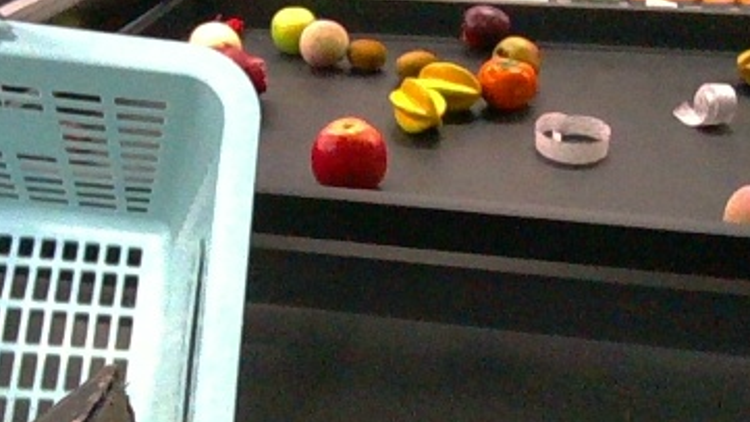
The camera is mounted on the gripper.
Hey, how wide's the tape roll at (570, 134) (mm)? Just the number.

99

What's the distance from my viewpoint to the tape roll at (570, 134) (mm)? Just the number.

1131

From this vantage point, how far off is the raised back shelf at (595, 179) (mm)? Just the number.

1047

